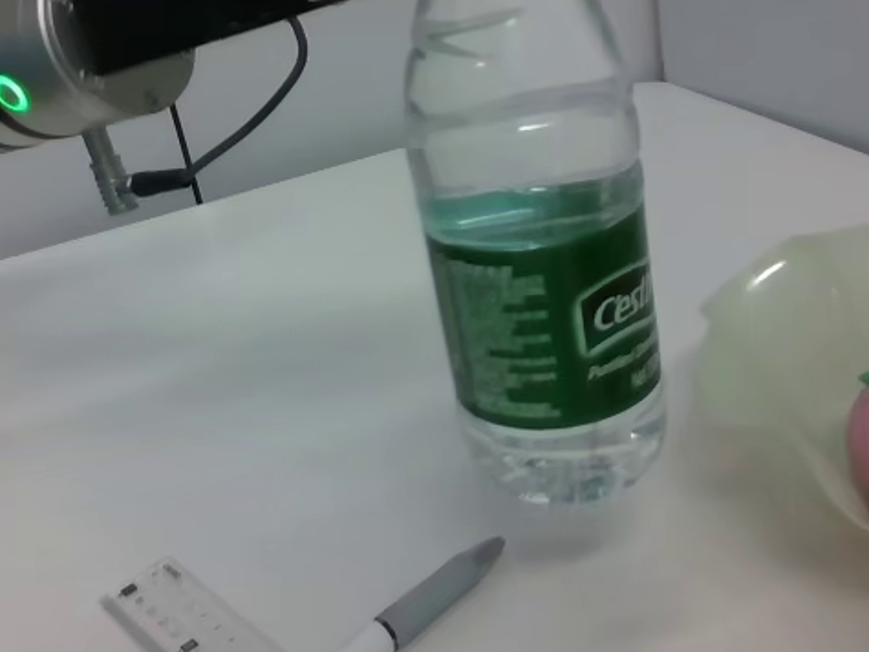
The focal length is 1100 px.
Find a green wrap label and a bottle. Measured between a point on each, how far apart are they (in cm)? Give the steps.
Green wrap label: pixel (547, 325), depth ≈ 28.9 cm
Bottle: pixel (524, 129), depth ≈ 27.4 cm
Gap across the image ≈ 5.0 cm
Depth gap = 28.9 − 27.4 = 1.5 cm
Total distance = √(gap across the image² + depth gap²) = √(5.0² + 1.5²) = 5.2 cm
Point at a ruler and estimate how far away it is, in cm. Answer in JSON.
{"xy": [171, 612], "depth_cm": 38.6}
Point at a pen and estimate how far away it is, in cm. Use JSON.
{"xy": [394, 630], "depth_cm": 34.8}
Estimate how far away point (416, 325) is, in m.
0.55
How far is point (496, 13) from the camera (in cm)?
27.0
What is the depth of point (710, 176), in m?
0.65
